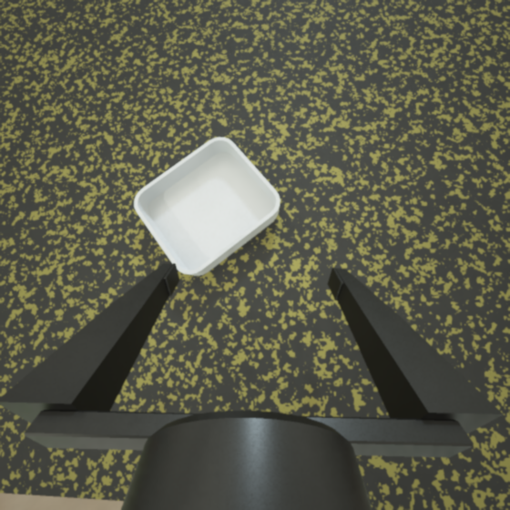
How far left or right of the fingertips is the tray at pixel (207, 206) in millimetres? Roughly is fine. Left by 46 millimetres
Could you estimate how far the spot at pixel (63, 129) is from the fingertips of the gripper in millimetres? Roughly is fine. ~271 millimetres
Work out how far left or right the spot at pixel (29, 289) is from the claw. In millimetres, please. Roughly is fine. Left by 212 millimetres
If I wanted my jaws lined up with the spot at pixel (370, 280), how far would I slide sideways in millimetres? Roughly is fine. Right by 100 millimetres
What is the forward (approach-axis) distance from the jaw tips to the tray in millimetres? Roughly is fine. ~75 millimetres
What's the forward offset of the spot at pixel (29, 289) from the fingertips along the tool axis in millimetres? Roughly is fine. ~29 millimetres
would 42 millimetres of forward travel leave the gripper short of the spot at pixel (370, 280)
Answer yes or no. No
